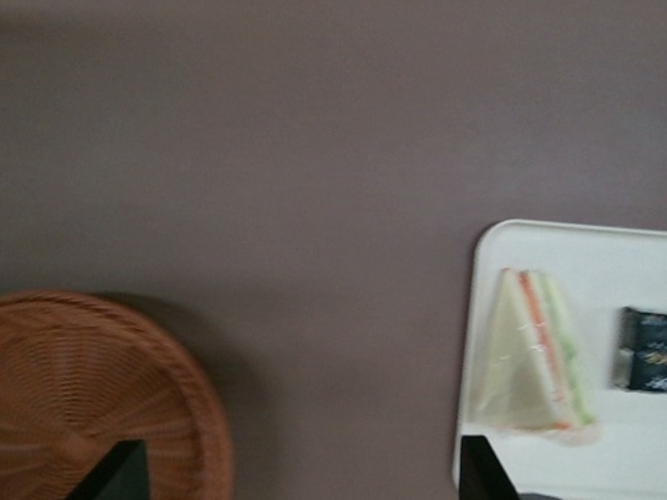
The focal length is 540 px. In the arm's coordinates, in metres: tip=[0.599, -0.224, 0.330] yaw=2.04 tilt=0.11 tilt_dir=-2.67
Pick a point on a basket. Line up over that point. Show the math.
Basket: pixel (25, 397)
Spot straight below the gripper: (358, 305)
Error right in the picture: about -0.302 m
Error up in the picture: about -0.078 m
Picture right, in the arm's axes = (cos(yaw), sin(yaw)) = (cos(2.04), sin(2.04)) = (-0.452, 0.892)
Picture up, in the arm's axes = (-sin(yaw), cos(yaw)) = (-0.892, -0.452)
Move = error right * picture right + error up * picture up = -0.302 * (-0.452, 0.892) + (-0.078) * (-0.892, -0.452) = (0.206, -0.234) m
New position = tip + move = (0.599, -0.224) + (0.206, -0.234) = (0.805, -0.458) m
Distance to move = sqrt(0.206^2 + (-0.234)^2) = 0.312 m
Lined up already (within 0.02 m)? 0.312 >= 0.02, so no
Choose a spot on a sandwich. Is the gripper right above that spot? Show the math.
Sandwich: pixel (535, 372)
Spot straight below the gripper: (358, 305)
Error right in the picture: about 0.161 m
Error up in the picture: about -0.066 m
Picture right, in the arm's axes = (cos(yaw), sin(yaw)) = (cos(2.04), sin(2.04)) = (-0.452, 0.892)
Picture up, in the arm's axes = (-sin(yaw), cos(yaw)) = (-0.892, -0.452)
Move = error right * picture right + error up * picture up = 0.161 * (-0.452, 0.892) + (-0.066) * (-0.892, -0.452) = (-0.014, 0.173) m
New position = tip + move = (0.599, -0.224) + (-0.014, 0.173) = (0.585, -0.051) m
Distance to move = sqrt((-0.014)^2 + 0.173^2) = 0.174 m
Lined up (within 0.02 m)? 0.174 >= 0.02, so no
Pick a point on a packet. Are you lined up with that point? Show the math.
Packet: pixel (655, 350)
Spot straight below the gripper: (358, 305)
Error right in the picture: about 0.262 m
Error up in the picture: about -0.043 m
Picture right, in the arm's axes = (cos(yaw), sin(yaw)) = (cos(2.04), sin(2.04)) = (-0.452, 0.892)
Picture up, in the arm's axes = (-sin(yaw), cos(yaw)) = (-0.892, -0.452)
Move = error right * picture right + error up * picture up = 0.262 * (-0.452, 0.892) + (-0.043) * (-0.892, -0.452) = (-0.080, 0.253) m
New position = tip + move = (0.599, -0.224) + (-0.080, 0.253) = (0.519, 0.029) m
Distance to move = sqrt((-0.080)^2 + 0.253^2) = 0.265 m
Lined up (within 0.02 m)? 0.265 >= 0.02, so no
